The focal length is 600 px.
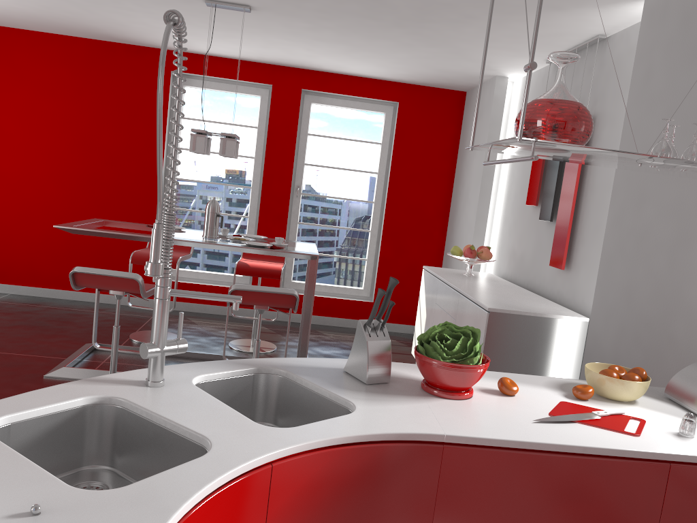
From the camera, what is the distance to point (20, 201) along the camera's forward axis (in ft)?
19.7

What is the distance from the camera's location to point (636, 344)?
2.79 meters

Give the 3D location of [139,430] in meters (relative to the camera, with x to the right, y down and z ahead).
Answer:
(-0.50, 0.40, 1.43)

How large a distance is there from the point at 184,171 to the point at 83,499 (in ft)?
18.1

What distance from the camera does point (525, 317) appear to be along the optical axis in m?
3.48

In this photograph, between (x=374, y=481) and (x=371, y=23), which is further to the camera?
(x=371, y=23)

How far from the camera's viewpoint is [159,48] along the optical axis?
234 inches

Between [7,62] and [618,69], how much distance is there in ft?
17.9

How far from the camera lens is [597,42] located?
3952mm

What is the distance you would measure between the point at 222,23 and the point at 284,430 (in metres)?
4.04

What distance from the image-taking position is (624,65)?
358cm

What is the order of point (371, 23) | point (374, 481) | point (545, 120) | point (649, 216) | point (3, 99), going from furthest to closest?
1. point (3, 99)
2. point (371, 23)
3. point (649, 216)
4. point (545, 120)
5. point (374, 481)

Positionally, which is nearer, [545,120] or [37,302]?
[545,120]

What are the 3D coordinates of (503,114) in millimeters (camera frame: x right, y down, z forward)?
(1414, -1346, 5513)

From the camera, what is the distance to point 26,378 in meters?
3.90

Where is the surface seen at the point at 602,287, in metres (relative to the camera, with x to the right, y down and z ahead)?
(1.32, 0.14, 3.15)

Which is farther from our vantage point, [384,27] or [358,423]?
[384,27]

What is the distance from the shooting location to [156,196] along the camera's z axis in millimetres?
6124

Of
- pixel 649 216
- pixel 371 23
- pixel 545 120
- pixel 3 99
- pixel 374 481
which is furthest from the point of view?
pixel 3 99

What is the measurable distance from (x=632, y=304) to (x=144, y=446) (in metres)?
2.33

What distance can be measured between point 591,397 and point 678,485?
0.42 metres

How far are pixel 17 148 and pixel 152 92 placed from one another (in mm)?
1435

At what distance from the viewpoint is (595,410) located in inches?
71.3
